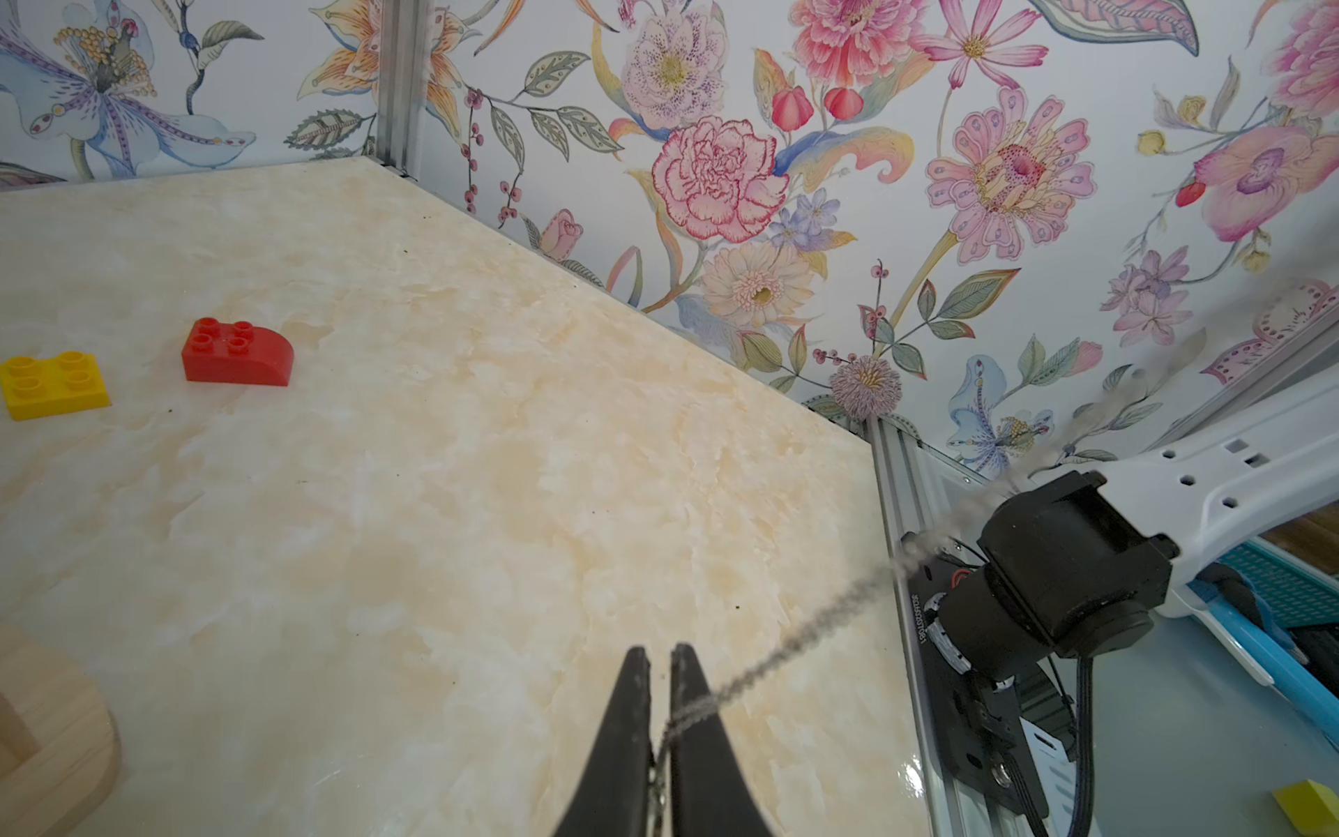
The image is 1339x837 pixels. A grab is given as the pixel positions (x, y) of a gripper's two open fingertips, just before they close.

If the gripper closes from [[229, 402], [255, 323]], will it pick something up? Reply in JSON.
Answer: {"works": true}

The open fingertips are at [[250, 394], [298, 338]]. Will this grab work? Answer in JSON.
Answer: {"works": true}

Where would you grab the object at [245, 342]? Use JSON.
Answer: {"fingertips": [[161, 359], [304, 344]]}

